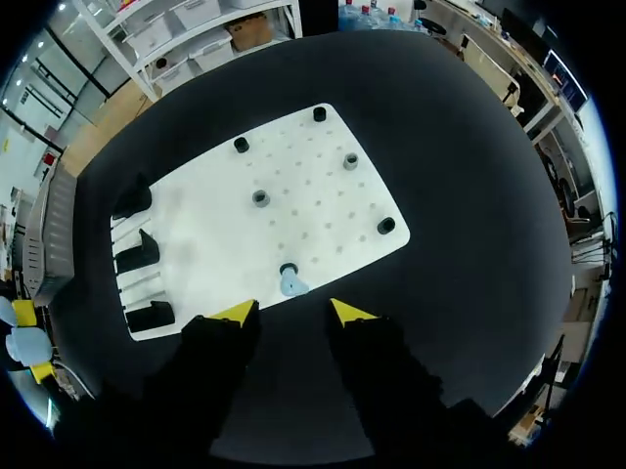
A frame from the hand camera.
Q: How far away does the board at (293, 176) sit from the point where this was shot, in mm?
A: 171 mm
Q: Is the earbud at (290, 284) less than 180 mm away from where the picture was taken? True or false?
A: true
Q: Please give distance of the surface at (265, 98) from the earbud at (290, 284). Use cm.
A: 20.6 cm
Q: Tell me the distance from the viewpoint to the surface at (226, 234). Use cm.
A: 16.4 cm
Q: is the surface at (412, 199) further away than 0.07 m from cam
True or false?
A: true
